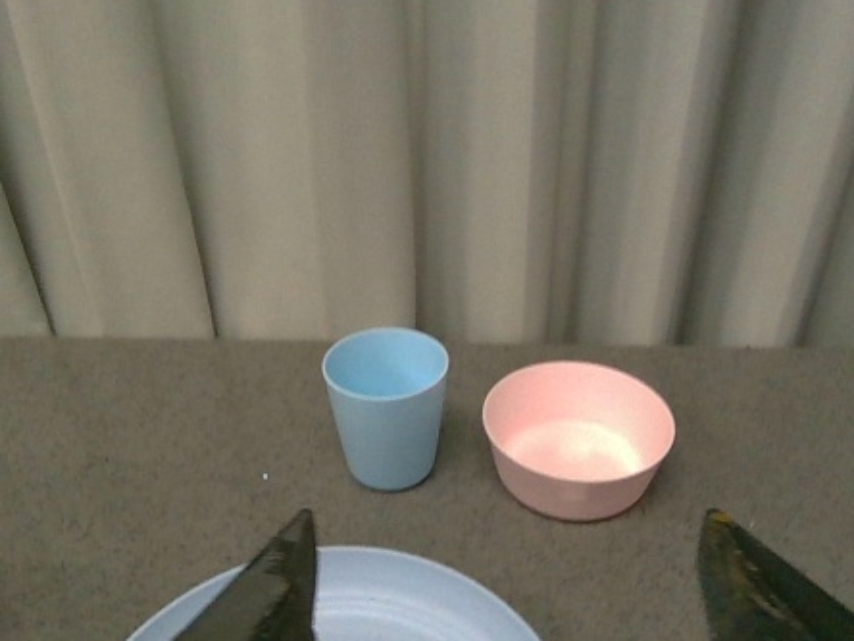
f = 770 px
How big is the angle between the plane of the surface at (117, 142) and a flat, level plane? 88 deg
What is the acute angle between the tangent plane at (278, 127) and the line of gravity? 1 deg
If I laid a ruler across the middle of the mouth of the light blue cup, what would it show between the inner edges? 70 millimetres
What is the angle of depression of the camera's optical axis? 30 deg
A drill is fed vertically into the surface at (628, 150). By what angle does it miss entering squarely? 89 deg
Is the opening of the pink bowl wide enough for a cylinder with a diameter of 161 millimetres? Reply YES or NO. NO
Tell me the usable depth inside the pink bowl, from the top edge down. 45 millimetres
